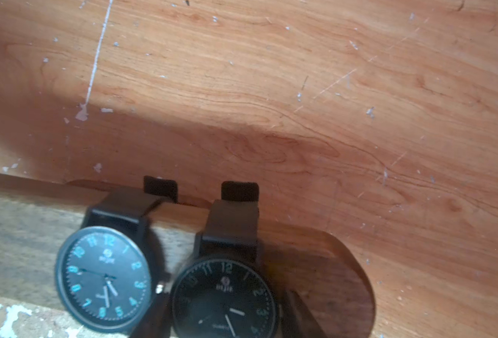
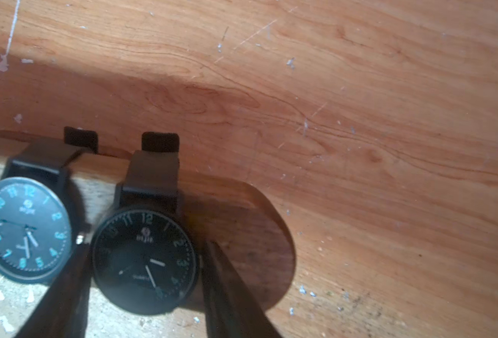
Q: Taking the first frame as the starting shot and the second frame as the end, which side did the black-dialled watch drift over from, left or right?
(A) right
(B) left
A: A
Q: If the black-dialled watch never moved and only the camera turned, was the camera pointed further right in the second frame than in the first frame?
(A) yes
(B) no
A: A
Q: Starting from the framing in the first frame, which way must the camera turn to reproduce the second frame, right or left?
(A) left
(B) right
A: B
